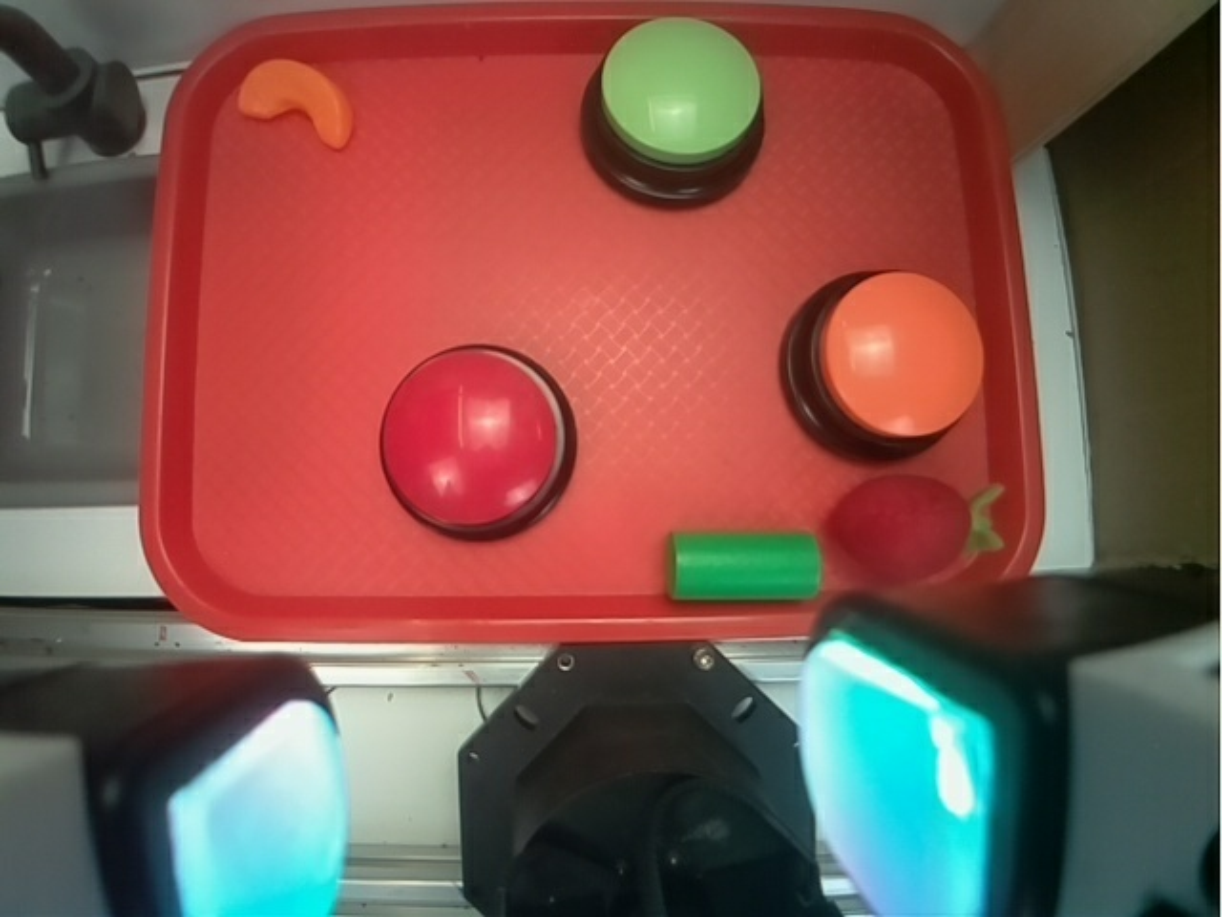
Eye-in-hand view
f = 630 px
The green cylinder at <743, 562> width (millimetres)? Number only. 28
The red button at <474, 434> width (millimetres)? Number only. 81
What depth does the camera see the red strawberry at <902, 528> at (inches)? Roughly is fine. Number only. 10
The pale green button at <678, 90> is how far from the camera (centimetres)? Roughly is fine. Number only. 26
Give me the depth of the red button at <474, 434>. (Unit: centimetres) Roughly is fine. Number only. 26
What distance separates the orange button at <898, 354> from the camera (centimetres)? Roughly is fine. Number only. 26
